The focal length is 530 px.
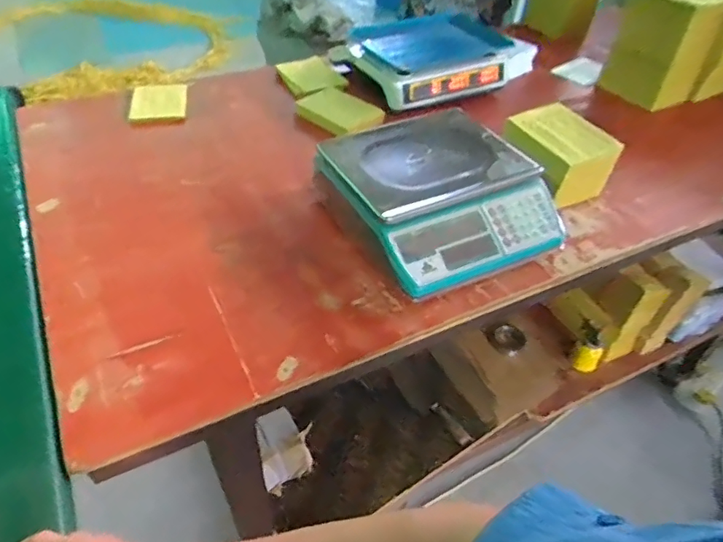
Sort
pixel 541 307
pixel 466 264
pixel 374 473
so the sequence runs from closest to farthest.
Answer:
pixel 466 264
pixel 374 473
pixel 541 307

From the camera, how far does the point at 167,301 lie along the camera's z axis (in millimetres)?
739

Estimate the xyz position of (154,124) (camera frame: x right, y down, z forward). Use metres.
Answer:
(-0.430, -0.304, 1.062)

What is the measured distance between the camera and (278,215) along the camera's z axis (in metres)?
0.901

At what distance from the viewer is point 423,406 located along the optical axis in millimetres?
1227

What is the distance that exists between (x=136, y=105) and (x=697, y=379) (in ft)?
6.078

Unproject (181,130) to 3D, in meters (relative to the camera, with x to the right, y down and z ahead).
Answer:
(-0.377, -0.293, 1.072)

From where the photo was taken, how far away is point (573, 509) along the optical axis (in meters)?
0.364

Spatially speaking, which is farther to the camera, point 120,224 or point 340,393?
point 340,393

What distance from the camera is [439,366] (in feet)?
4.134

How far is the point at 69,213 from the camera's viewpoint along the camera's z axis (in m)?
0.840

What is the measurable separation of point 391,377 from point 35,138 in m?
0.903

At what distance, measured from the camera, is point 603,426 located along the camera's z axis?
182.2cm

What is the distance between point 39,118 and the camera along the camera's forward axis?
1028mm

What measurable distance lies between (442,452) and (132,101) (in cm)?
103.0

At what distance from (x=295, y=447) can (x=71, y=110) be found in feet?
2.770

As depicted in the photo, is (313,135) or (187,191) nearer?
(187,191)

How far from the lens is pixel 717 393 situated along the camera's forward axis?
181.0 cm

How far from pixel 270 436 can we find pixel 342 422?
0.185 metres

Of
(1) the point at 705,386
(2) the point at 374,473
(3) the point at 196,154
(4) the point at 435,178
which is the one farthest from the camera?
(1) the point at 705,386

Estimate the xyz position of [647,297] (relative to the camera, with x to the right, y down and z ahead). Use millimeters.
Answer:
(706, 66, 1372)

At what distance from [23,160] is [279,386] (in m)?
0.694

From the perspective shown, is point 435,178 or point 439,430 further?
point 439,430
